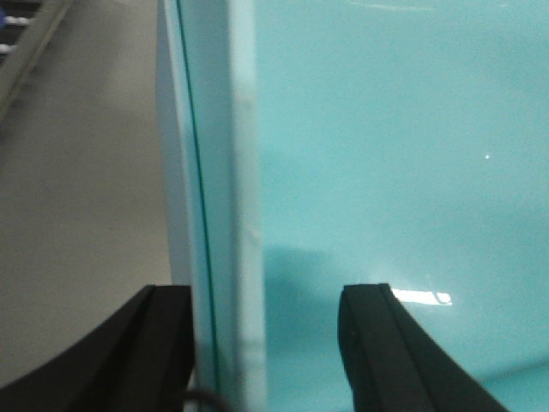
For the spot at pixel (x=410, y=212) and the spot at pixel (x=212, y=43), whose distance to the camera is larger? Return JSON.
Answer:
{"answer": "spot at pixel (x=410, y=212)"}
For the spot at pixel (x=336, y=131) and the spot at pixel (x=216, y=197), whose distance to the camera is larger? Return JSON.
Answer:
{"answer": "spot at pixel (x=336, y=131)"}
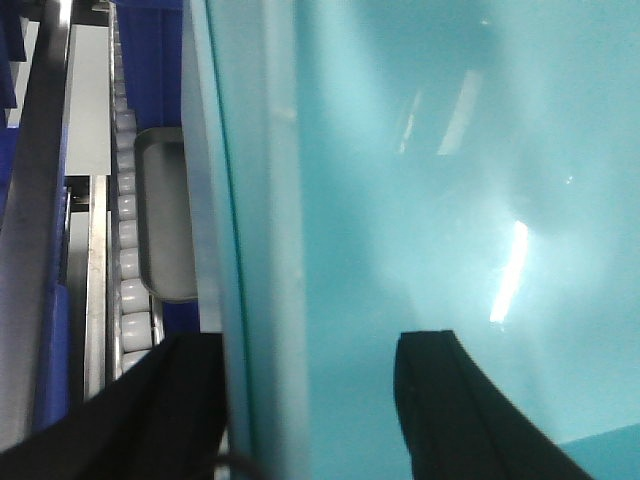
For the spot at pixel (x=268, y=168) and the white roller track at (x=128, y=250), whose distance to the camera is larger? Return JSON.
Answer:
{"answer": "white roller track at (x=128, y=250)"}
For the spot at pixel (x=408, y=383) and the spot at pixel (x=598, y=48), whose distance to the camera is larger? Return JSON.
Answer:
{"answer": "spot at pixel (x=598, y=48)"}
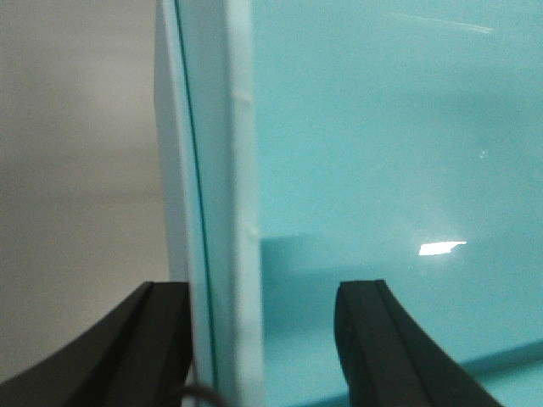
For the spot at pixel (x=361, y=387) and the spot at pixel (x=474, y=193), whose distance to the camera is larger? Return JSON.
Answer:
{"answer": "spot at pixel (x=474, y=193)"}
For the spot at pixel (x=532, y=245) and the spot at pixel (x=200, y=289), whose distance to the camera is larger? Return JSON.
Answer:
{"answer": "spot at pixel (x=532, y=245)"}
